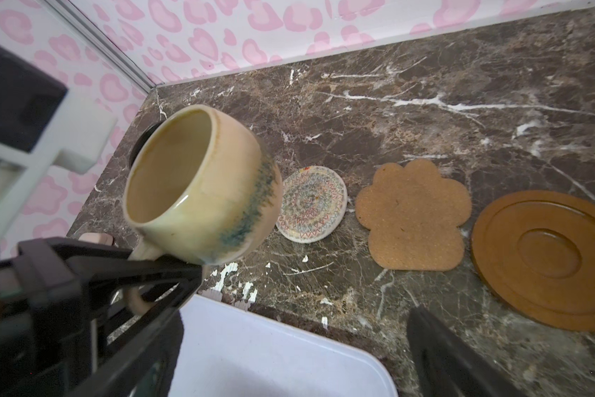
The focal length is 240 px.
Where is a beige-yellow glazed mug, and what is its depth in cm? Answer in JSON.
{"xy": [204, 184], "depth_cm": 12.6}
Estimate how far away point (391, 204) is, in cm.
27.6
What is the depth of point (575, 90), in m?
0.26
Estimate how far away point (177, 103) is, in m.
0.60
